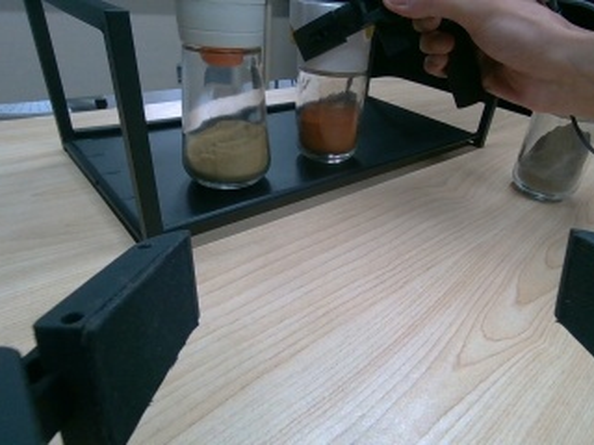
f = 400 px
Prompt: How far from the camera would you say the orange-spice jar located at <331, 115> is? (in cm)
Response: around 38.3 centimetres

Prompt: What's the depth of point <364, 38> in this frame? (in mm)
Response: around 353 millimetres

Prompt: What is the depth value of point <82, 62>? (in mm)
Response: around 1473 millimetres

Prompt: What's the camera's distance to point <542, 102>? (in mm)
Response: around 300 millimetres

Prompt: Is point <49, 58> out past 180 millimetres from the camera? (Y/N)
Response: Y

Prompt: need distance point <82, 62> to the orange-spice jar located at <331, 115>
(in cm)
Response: around 141.7 centimetres

